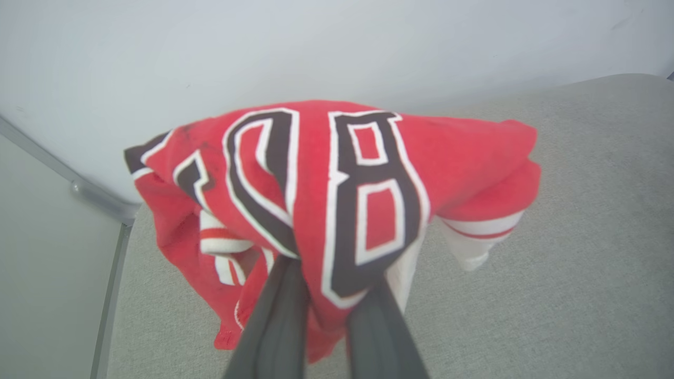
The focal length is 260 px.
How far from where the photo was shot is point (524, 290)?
27.6cm

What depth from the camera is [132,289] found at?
1.025 ft

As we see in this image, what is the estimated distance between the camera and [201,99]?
0.517m

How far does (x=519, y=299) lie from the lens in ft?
0.891

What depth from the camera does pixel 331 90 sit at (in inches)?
22.51

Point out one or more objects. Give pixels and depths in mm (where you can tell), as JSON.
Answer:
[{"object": "garment", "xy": [368, 158]}, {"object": "metal strip", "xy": [100, 203], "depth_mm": 628}]

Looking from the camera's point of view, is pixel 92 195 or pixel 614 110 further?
pixel 92 195

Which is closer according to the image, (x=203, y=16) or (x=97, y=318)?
(x=203, y=16)

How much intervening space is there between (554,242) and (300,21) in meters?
0.503

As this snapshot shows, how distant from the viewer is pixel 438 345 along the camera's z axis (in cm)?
25.2

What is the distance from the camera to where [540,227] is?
1.039ft

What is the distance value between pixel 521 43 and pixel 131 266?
0.872m

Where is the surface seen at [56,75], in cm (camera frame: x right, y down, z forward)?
(-47.6, -18.3, 40.9)

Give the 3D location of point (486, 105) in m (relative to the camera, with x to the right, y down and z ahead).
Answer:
(0.278, -0.142, 0.471)

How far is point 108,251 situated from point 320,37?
28.23 inches

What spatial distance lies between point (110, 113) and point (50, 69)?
11.0 centimetres

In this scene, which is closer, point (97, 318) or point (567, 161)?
point (567, 161)

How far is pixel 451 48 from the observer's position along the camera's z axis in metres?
0.557
